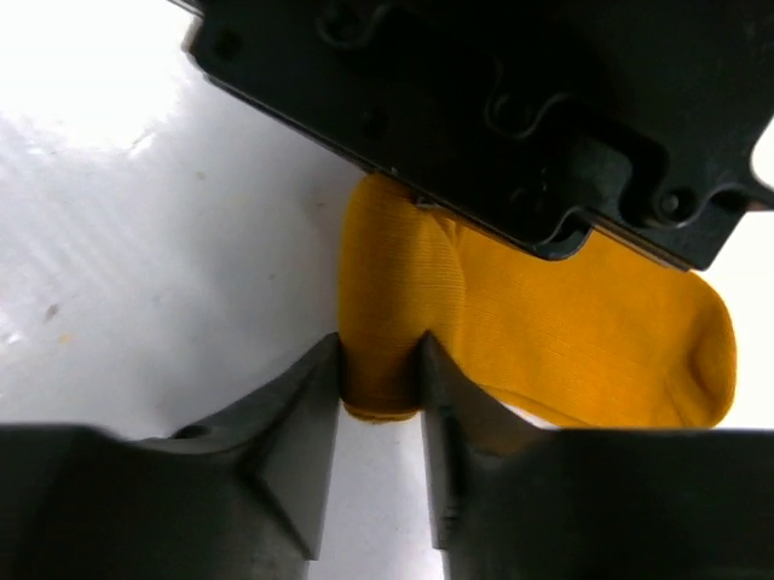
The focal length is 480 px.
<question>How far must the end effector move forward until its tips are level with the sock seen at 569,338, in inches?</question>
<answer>0.9 inches</answer>
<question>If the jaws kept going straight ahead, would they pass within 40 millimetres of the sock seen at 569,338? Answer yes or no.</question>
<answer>no</answer>
